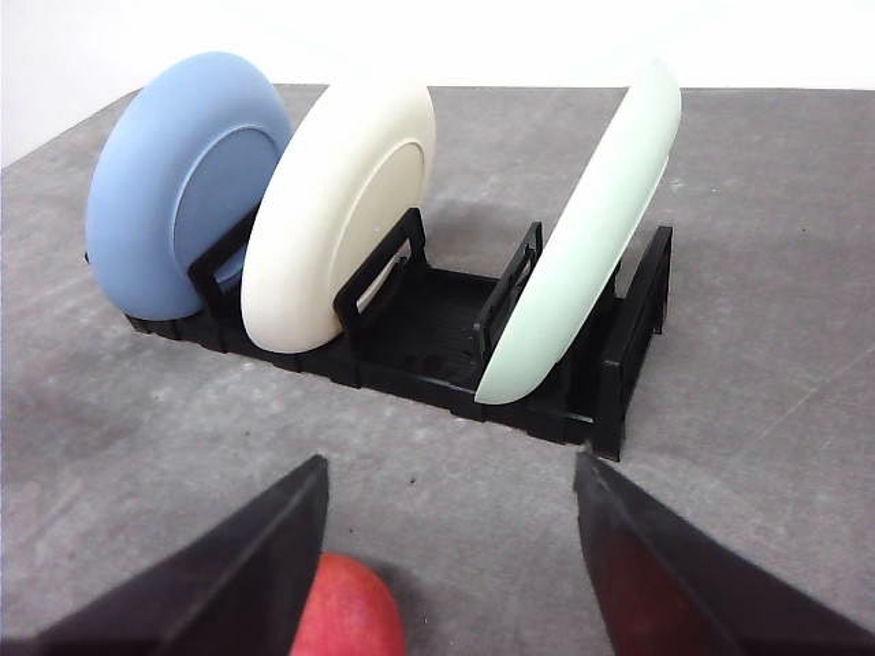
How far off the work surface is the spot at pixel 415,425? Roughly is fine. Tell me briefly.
It's 0 cm up.
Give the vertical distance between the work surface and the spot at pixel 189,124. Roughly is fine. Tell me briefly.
It's 16 cm up.
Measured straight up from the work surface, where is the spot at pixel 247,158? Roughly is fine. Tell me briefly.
It's 12 cm up.
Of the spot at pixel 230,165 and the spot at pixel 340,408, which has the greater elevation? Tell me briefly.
It's the spot at pixel 230,165.
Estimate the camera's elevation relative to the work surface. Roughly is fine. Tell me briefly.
It's 31 cm up.
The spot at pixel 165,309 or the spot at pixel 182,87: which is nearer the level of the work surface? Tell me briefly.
The spot at pixel 165,309 is lower.
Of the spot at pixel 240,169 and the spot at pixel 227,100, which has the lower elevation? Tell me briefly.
The spot at pixel 240,169 is lower.
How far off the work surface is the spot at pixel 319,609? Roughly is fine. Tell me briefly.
It's 7 cm up.
